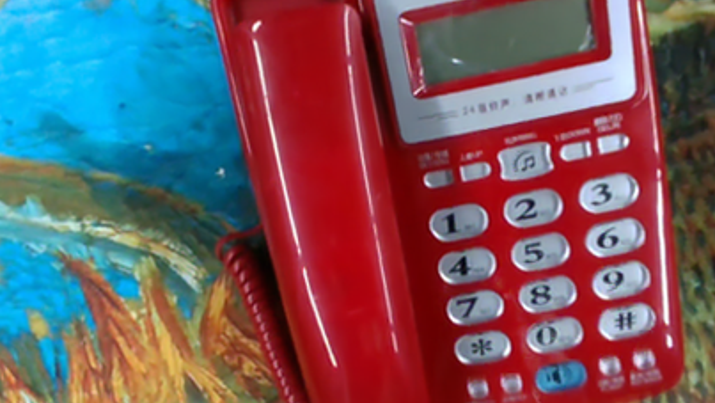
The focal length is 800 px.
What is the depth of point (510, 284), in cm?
32.9
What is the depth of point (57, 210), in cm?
37.2
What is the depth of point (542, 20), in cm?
29.9
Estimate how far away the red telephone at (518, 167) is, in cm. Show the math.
Real size ≈ 15.9 cm
Opposite edges: (259, 211), (660, 144)
Size in the image = √((660 - 259)² + (211 - 144)²) = 407 px
Depth = focal length × real size / size in the image = 800 × 15.9 / 407 = 31.3 cm
